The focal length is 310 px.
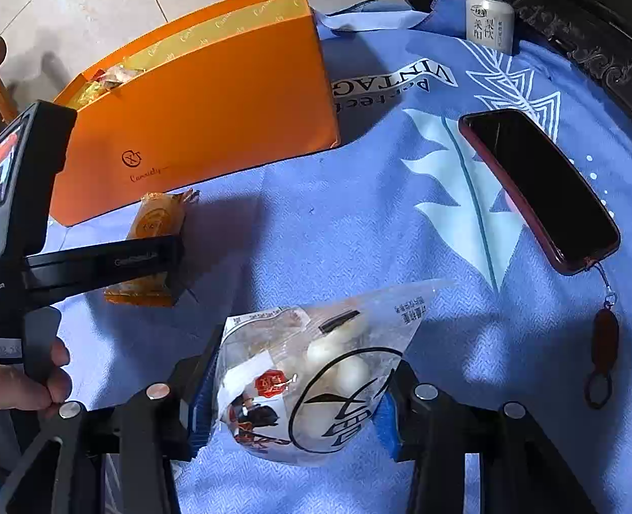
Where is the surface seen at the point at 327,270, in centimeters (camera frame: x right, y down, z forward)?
(0.7, 0.9, 19.1)

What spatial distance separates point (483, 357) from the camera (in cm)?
14.0

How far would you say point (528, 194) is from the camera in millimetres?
180

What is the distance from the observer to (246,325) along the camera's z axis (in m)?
0.09

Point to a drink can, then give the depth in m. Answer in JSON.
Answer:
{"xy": [488, 23], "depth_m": 0.251}

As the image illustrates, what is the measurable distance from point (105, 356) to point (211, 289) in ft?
0.34

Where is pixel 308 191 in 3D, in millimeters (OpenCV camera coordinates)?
(-5, -48, 228)

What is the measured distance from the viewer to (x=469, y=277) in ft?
0.53

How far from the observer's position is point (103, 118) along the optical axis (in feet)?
0.60

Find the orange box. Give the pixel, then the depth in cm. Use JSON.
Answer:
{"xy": [201, 110], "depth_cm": 19.7}

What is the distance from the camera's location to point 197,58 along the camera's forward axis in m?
0.16

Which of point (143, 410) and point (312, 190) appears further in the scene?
point (312, 190)

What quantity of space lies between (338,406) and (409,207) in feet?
0.48

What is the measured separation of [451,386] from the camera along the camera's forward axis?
0.14m

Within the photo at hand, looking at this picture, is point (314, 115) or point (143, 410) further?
point (314, 115)

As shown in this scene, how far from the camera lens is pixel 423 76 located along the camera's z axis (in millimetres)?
256

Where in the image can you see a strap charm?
(604, 339)

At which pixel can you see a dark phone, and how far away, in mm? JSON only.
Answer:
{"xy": [539, 187], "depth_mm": 180}

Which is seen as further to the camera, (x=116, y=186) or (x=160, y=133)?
(x=116, y=186)

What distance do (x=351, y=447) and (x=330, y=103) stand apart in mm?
220

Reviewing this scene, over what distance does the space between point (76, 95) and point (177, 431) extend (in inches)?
18.24
